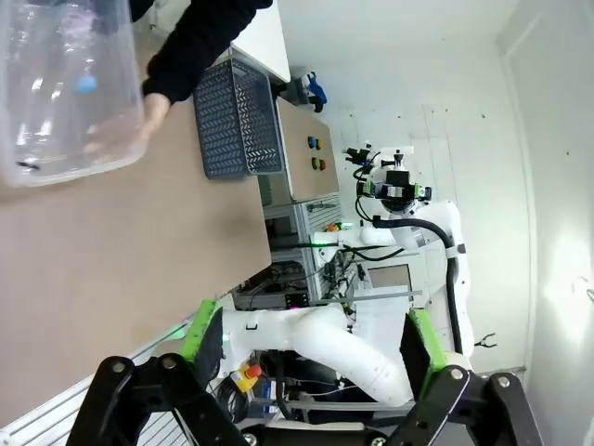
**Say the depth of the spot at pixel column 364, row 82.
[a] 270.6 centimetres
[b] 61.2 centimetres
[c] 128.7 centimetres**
[a] 270.6 centimetres

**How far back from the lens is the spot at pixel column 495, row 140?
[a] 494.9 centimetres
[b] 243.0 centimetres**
[b] 243.0 centimetres

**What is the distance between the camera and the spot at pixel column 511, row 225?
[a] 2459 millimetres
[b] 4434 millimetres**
[a] 2459 millimetres

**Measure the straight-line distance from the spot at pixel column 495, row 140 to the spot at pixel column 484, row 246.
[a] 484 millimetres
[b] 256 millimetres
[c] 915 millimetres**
[c] 915 millimetres

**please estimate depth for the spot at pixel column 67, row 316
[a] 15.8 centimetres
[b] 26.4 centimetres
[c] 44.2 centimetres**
[c] 44.2 centimetres

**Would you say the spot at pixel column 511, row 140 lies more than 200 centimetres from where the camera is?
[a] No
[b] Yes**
[b] Yes

